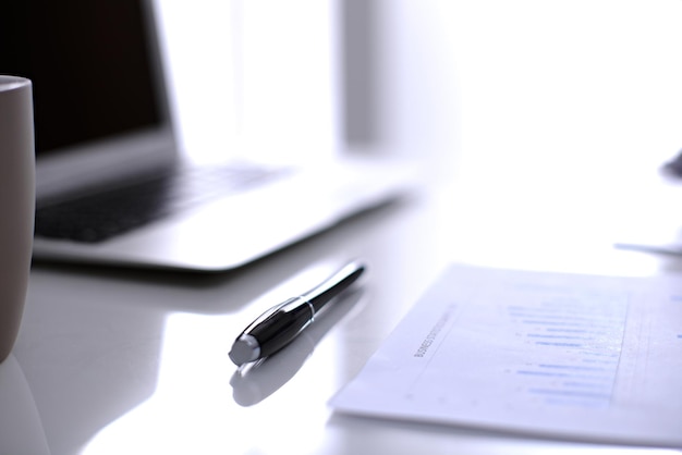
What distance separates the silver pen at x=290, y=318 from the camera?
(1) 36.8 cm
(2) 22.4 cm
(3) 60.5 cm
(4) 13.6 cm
(3)
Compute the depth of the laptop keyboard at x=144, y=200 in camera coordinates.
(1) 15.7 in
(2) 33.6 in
(2)
